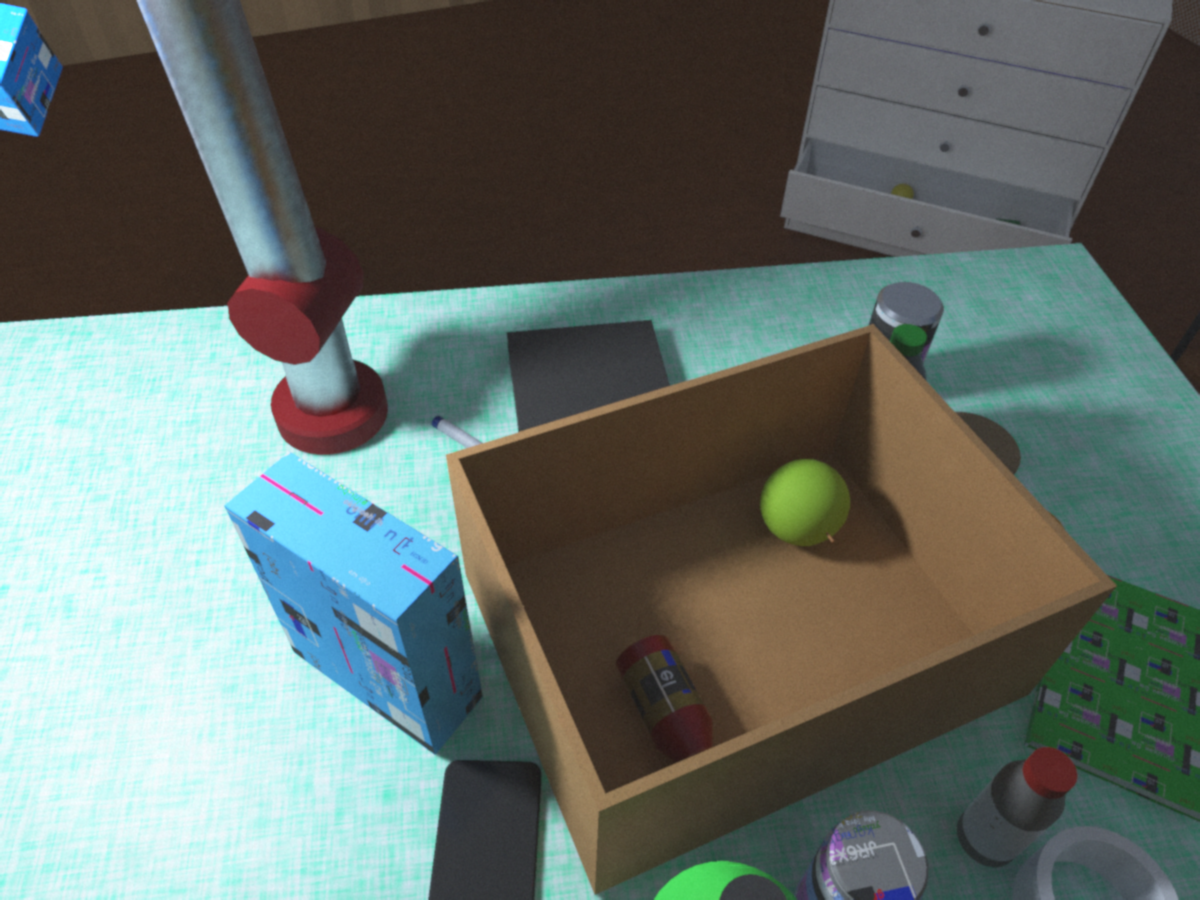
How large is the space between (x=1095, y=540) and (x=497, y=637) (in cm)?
57.9

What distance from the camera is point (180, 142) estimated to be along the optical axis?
3.034 m

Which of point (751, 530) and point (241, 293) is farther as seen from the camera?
point (751, 530)

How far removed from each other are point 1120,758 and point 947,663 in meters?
0.237

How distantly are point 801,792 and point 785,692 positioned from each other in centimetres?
9.2

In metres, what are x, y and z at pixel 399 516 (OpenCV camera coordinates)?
(-0.194, 0.064, 0.895)

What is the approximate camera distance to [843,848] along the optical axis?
22.85 inches

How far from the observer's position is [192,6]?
0.632m

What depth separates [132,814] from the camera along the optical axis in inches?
27.83

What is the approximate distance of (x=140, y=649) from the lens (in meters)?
0.798

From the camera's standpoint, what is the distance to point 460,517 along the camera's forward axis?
75.6 centimetres

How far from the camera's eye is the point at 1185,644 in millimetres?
805

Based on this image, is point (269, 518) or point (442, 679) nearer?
point (269, 518)

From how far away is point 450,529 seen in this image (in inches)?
34.90

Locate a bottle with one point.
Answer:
(666, 698)

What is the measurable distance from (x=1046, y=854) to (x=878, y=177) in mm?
2267

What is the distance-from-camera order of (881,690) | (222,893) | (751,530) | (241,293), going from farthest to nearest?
1. (751,530)
2. (241,293)
3. (222,893)
4. (881,690)

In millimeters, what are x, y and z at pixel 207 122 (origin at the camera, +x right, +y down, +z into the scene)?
(-293, -245, 693)
